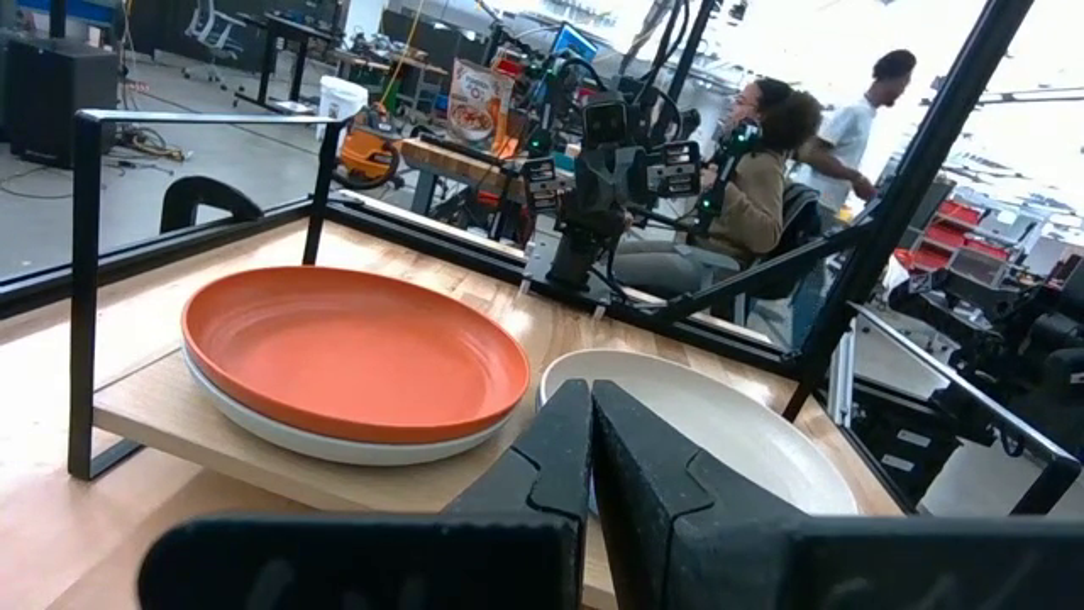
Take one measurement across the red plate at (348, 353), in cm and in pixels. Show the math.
True size ≈ 18.7 cm
Edges: (184, 327), (526, 384)
Size in pixels = sqrt((526 - 184)^2 + (384 - 327)^2) = 347 px
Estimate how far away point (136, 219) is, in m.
2.487
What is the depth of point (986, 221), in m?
3.763
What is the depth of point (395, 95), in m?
4.055
